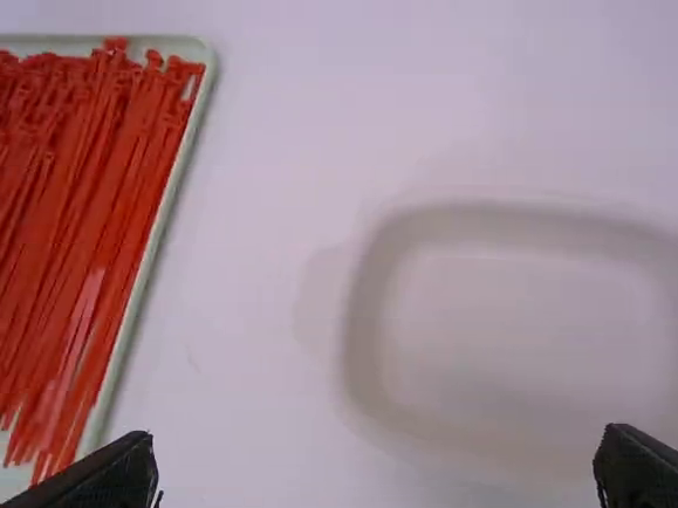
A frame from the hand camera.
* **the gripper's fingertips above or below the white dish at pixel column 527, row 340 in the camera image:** below
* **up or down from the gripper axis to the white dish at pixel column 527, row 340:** down
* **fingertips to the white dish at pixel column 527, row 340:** 18.7 cm
